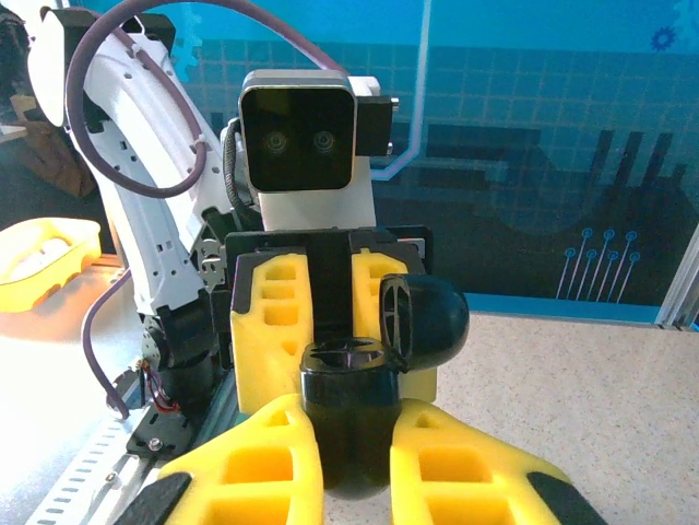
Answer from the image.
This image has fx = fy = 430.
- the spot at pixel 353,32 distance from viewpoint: 0.622 m
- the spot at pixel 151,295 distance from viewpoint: 0.436 m
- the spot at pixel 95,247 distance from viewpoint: 0.816 m
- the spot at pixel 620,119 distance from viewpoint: 0.645 m
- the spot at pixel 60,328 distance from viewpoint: 0.658 m
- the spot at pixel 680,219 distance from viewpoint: 0.709 m
